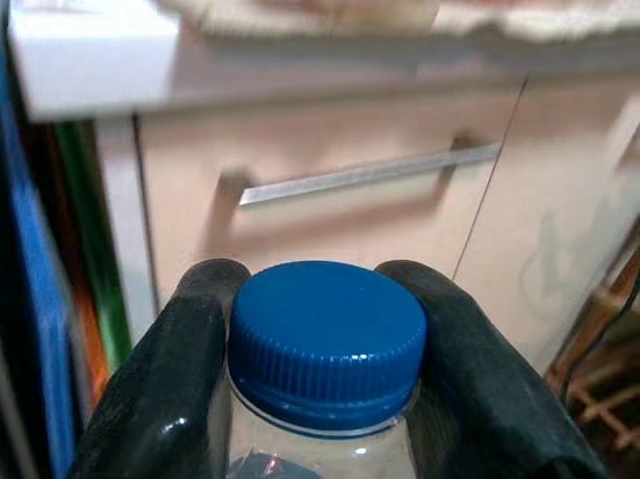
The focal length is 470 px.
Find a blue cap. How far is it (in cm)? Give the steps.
Location: (329, 334)
Endpoints: (230, 336), (421, 355)
Size in the image = √((421 − 230)² + (355 − 336)²) = 192 px
True size ≈ 2.8 cm
Depth = focal length × true size / size in the image = 470 × 2.8 / 192 = 6.9 cm
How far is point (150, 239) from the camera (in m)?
0.28
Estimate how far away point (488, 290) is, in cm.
51.9
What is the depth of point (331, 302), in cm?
7.5
